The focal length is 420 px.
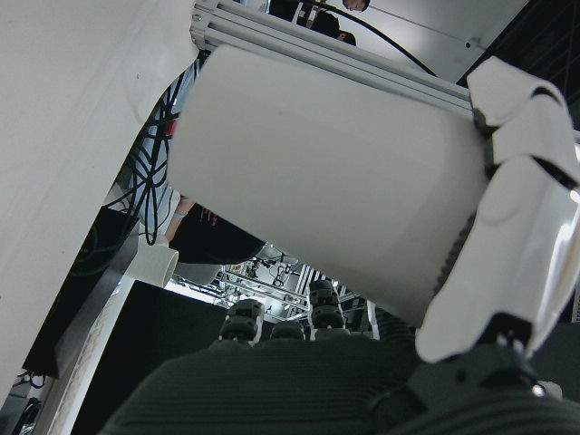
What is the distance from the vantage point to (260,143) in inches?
4.53

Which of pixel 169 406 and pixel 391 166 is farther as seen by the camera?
pixel 391 166

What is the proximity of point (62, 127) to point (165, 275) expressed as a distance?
595mm

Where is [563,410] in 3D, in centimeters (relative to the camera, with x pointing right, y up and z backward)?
(4.2, -2.9, -6.4)

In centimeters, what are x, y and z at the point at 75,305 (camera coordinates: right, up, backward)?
(-25.6, -10.1, -49.8)

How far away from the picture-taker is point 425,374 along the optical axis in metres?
0.076

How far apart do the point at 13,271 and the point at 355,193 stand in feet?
1.048

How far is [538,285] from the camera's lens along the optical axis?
72 mm

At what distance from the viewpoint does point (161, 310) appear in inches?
23.20

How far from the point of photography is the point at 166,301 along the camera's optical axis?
595 mm

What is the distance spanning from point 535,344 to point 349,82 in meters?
0.079

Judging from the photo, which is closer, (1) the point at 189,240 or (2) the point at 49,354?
(2) the point at 49,354

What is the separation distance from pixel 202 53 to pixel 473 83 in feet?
1.645

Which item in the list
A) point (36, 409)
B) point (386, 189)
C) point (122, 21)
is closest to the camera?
point (386, 189)

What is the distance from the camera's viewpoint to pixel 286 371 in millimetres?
87

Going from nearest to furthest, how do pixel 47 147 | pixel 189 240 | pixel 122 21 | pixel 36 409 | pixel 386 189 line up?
pixel 386 189
pixel 47 147
pixel 122 21
pixel 36 409
pixel 189 240

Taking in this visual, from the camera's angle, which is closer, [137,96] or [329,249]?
[329,249]

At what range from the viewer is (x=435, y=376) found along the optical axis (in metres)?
0.075

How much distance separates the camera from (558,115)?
8.4 centimetres

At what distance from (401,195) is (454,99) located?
47.9 cm

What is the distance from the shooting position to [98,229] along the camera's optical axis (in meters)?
0.572

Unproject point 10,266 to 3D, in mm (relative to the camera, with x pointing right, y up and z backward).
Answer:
(-212, -35, -316)

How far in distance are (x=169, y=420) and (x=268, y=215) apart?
0.061 m
